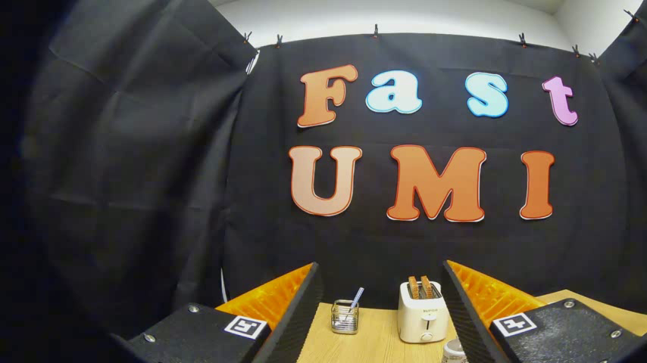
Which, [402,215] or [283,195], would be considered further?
[283,195]

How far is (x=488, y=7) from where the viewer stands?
4.769 ft

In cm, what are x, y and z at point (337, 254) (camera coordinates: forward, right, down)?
(86.3, 4.0, 30.2)

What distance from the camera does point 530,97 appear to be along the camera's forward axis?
2.363ft

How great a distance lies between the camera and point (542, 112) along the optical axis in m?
0.69

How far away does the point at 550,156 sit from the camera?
2.154ft

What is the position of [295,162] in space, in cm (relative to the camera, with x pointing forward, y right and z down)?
(97.9, -11.1, -8.2)

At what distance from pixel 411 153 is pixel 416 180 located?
11.4 cm

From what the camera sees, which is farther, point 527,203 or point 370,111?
point 370,111

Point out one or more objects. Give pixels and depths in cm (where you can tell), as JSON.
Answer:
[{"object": "glass cup", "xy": [345, 316]}, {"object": "white toaster", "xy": [423, 314], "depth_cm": 45.8}]

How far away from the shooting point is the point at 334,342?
533 mm

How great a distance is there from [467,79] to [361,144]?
22.16 inches

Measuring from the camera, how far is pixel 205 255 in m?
0.90

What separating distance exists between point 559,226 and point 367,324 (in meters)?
0.81

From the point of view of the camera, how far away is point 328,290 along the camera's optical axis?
0.85m

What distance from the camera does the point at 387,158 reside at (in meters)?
0.85

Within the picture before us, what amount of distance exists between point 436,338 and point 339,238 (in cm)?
51.5
